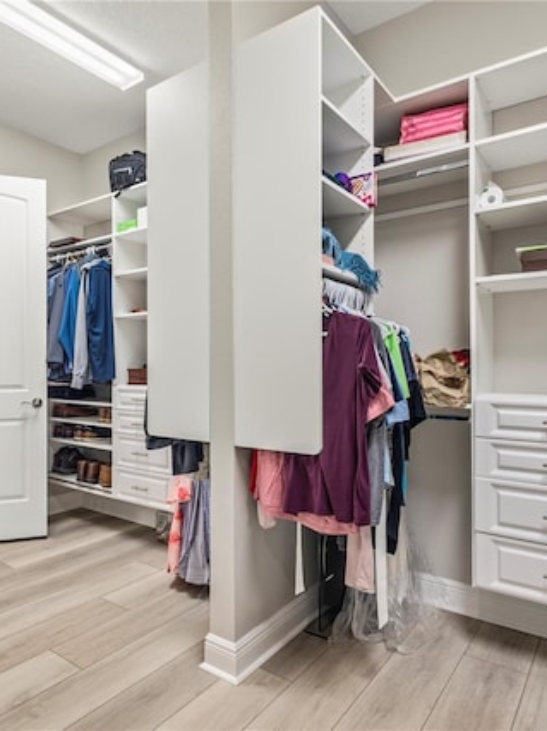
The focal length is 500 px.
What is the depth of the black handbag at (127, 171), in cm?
325.4
